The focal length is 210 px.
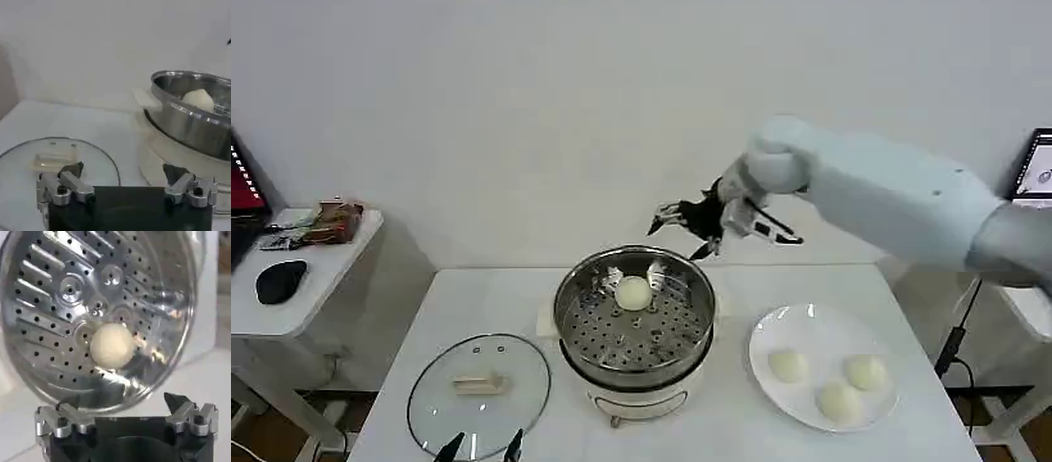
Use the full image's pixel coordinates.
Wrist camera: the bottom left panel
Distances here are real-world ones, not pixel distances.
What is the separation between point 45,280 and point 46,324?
0.196 feet

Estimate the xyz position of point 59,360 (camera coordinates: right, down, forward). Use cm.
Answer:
(-8.5, 2.2, 31.1)

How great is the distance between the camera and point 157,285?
0.381m

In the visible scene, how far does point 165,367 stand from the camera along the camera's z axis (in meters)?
0.341

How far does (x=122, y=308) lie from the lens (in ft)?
1.138

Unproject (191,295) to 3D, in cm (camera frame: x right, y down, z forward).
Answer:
(12.3, -8.3, 33.6)

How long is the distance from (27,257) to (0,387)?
0.522 ft

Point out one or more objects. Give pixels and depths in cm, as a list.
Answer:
- holed metal tray (93, 312): 32.0 cm

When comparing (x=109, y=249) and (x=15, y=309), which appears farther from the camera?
(x=109, y=249)

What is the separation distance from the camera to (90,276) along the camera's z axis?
0.303 m

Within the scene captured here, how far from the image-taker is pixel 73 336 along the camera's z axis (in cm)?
31.2

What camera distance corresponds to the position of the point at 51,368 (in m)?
0.306

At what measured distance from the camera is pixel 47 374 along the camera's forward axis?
30.2cm

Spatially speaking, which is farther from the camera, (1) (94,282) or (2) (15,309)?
(1) (94,282)

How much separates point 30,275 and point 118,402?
21.0 centimetres

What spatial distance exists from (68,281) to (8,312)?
9.0 cm

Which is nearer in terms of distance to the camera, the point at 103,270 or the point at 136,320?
the point at 103,270

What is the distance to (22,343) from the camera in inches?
10.77
